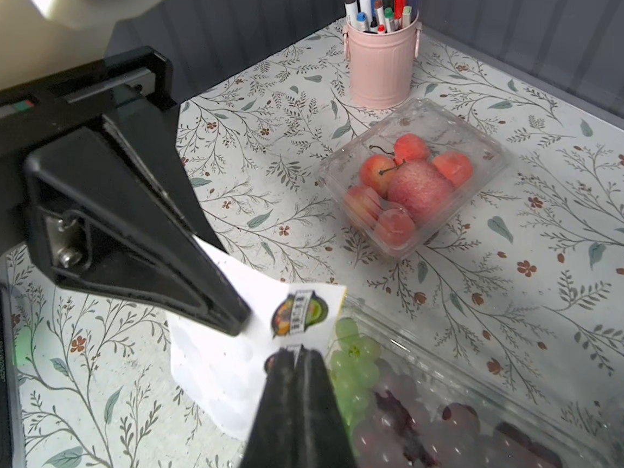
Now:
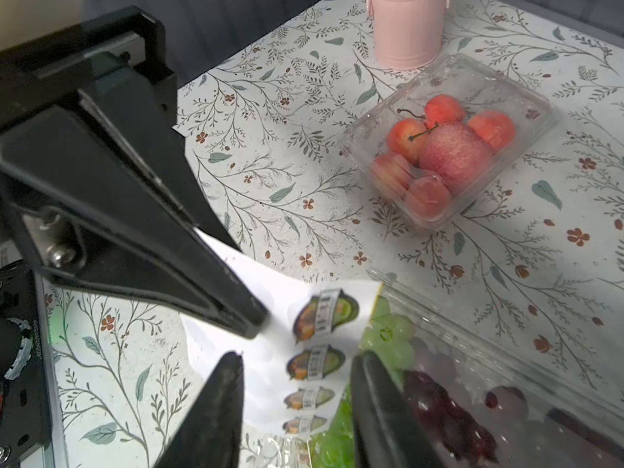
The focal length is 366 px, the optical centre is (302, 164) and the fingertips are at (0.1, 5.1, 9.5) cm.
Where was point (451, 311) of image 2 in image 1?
[414, 334]
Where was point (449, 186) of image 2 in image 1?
[414, 218]
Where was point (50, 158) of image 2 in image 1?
[78, 169]
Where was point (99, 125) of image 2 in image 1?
[118, 145]
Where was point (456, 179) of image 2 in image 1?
[420, 212]
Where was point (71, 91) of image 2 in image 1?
[98, 115]
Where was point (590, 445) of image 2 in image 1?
[532, 455]
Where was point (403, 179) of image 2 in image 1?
[373, 210]
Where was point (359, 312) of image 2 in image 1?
[328, 313]
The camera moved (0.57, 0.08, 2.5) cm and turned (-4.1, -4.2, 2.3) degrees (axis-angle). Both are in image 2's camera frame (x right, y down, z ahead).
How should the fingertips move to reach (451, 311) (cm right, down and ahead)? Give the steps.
In image 1: (414, 334)
Lens distortion: small
Corrected for the turn = (414, 334) rotated by (4.1, 4.2, -2.3) degrees = (446, 302)
Shift in y = 302 - 311 = -9 px, too small to triangulate
Estimated depth: about 31.7 cm
Right of the camera: about 13.0 cm
Down from the camera: about 11.9 cm
Offset = (right, down, depth) - fingertips = (13.0, 11.9, 31.7) - (0.1, 5.1, 9.5) = (12.9, 6.8, 22.2) cm
Would the fingertips close on that exact spot? no
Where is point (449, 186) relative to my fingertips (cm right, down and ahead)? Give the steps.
In image 1: (414, 218)
Lens distortion: small
Corrected for the turn = (414, 218) rotated by (4.1, 4.2, -2.3) degrees = (445, 187)
Shift in x = 445 - 449 = -4 px, too small to triangulate
Estimated depth: about 31.0 cm
Right of the camera = (x - centre x) * depth / focal length = (449 - 302) * 31.0 / 366 = 12.5 cm
Down from the camera = (y - centre y) * depth / focal length = (186 - 164) * 31.0 / 366 = 1.9 cm
Offset = (right, down, depth) - fingertips = (12.5, 1.9, 31.0) - (0.1, 5.1, 9.5) = (12.4, -3.2, 21.5) cm
Would the fingertips close on that exact spot? no
